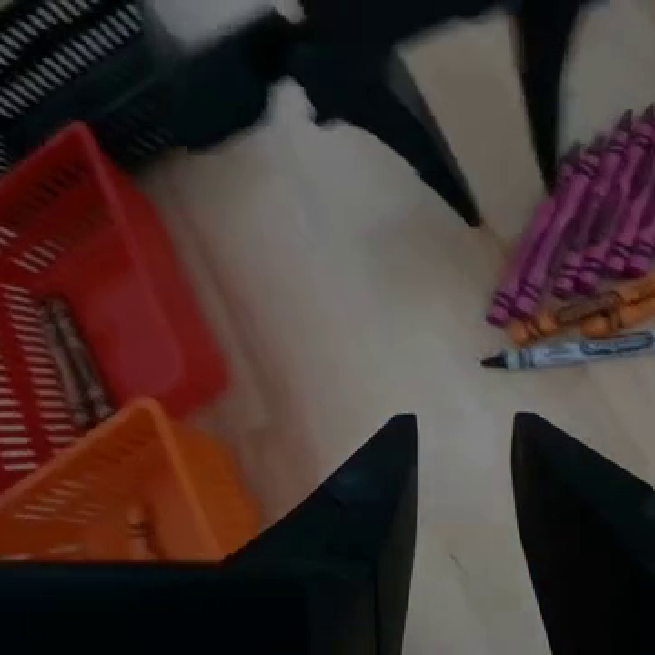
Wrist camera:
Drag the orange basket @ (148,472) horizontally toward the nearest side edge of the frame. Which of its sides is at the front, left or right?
Left.

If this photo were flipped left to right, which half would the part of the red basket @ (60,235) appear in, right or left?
Right.

